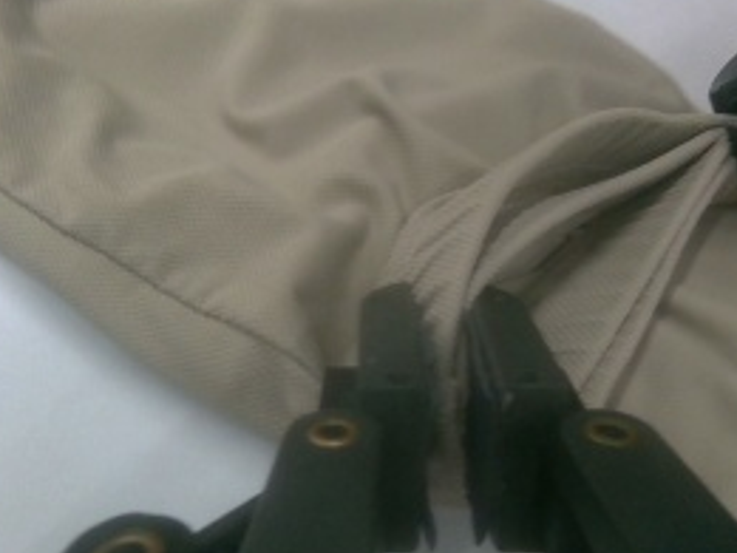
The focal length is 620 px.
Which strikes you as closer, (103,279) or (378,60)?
(103,279)

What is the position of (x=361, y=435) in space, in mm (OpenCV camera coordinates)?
(-1, 18, 67)

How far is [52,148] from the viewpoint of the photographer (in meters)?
0.128

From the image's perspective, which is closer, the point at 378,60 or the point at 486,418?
the point at 486,418

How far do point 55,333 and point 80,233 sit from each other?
1.06 inches

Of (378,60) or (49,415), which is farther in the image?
(378,60)

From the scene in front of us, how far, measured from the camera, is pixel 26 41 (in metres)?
0.156

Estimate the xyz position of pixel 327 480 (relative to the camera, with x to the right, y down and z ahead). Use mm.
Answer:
(-4, 21, 61)

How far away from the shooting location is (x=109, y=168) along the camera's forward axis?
0.127m

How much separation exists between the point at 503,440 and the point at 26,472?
0.088 meters

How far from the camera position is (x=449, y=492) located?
3.49 inches

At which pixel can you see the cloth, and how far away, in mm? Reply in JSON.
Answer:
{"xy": [202, 157], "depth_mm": 135}

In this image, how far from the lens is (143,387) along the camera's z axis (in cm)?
11.2

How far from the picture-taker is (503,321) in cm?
9.0

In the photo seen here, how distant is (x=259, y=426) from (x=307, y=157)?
67mm

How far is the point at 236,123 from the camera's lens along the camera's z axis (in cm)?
14.8

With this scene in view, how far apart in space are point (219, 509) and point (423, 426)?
0.047 m

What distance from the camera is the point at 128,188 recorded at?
0.395 feet
